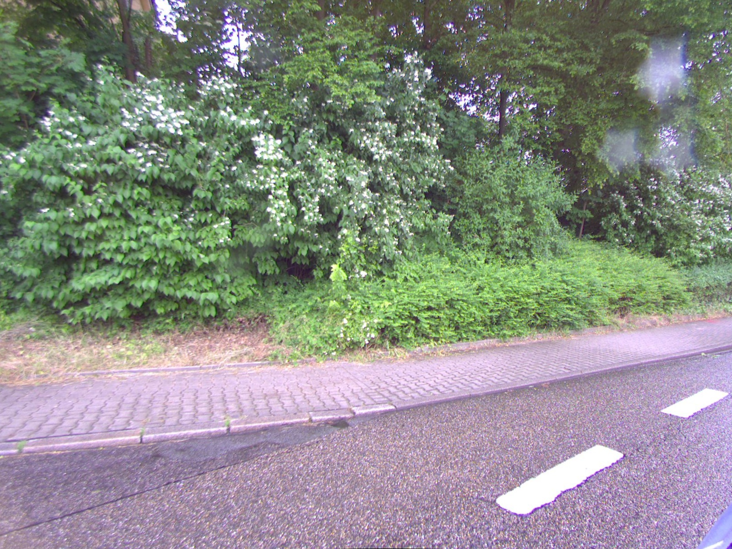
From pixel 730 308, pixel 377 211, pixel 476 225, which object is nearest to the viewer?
pixel 377 211

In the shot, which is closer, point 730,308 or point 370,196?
point 370,196

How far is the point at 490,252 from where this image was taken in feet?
29.5

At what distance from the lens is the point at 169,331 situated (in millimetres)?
6721

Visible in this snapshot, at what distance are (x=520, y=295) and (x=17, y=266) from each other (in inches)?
297

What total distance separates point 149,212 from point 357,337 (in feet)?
10.7

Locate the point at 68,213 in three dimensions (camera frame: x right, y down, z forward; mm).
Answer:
(-3730, -741, 5919)

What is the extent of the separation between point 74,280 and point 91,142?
5.82 feet

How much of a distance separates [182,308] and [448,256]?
4.79 m

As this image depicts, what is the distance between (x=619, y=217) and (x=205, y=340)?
452 inches

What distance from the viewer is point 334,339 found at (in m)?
6.75

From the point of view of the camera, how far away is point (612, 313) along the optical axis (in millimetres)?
10011

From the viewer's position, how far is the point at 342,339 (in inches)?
266

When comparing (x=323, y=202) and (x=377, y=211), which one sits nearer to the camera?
(x=323, y=202)

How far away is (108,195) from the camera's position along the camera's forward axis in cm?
596

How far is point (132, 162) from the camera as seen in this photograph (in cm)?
577

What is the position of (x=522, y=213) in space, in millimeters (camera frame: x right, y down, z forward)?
(3262, -1218, 9275)

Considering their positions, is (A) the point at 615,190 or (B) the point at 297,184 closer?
(B) the point at 297,184

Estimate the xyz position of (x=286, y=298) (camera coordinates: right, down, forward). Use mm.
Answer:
(-1274, 380, 7404)

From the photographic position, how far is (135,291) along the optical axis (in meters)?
6.41

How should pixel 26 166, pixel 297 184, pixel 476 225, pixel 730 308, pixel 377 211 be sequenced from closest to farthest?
1. pixel 26 166
2. pixel 297 184
3. pixel 377 211
4. pixel 476 225
5. pixel 730 308

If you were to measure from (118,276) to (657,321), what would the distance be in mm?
10952

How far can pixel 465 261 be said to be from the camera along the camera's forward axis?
898 centimetres
